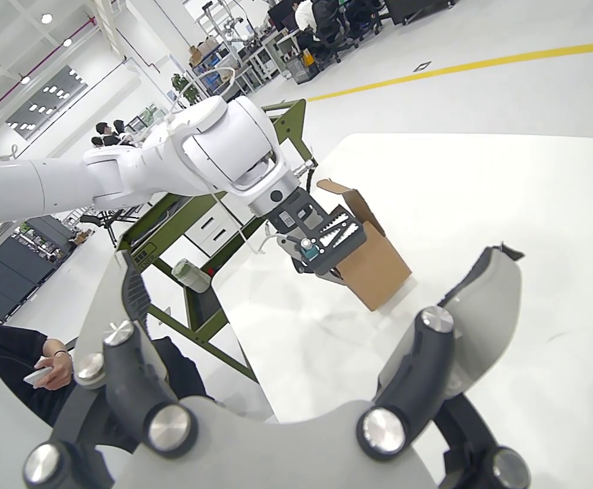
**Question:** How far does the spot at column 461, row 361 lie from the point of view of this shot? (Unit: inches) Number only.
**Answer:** 3.1

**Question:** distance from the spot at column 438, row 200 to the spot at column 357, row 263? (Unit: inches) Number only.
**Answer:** 8.7

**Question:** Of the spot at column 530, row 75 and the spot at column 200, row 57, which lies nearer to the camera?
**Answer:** spot at column 530, row 75

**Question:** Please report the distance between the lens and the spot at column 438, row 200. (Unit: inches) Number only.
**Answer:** 19.2

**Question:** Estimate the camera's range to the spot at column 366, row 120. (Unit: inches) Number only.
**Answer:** 103.2

